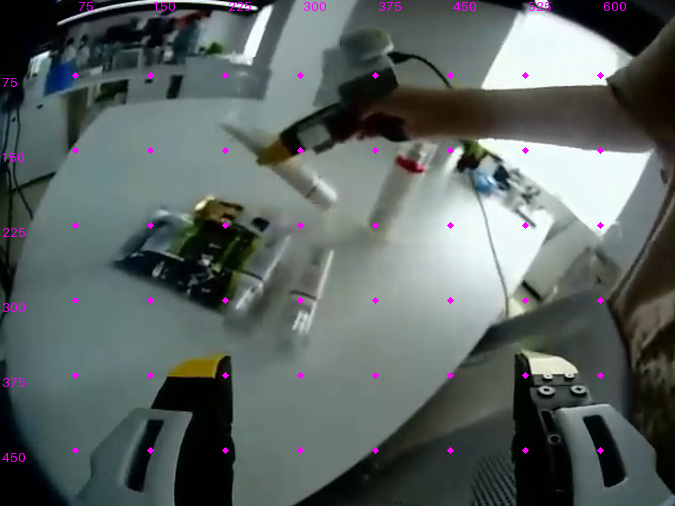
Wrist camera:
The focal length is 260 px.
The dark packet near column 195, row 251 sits 25.8 cm from the camera.
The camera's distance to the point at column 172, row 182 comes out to 34.5 cm.
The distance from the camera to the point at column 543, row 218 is 106.9 cm.
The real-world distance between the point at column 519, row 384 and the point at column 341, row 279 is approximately 23.9 cm.
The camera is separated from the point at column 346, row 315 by 26.5 cm.
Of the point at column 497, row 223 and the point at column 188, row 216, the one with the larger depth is the point at column 497, row 223.
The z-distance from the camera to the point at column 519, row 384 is 7.7 cm.
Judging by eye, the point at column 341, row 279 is 30.5 cm from the camera.
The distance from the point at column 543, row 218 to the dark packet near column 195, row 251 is 153.6 cm.
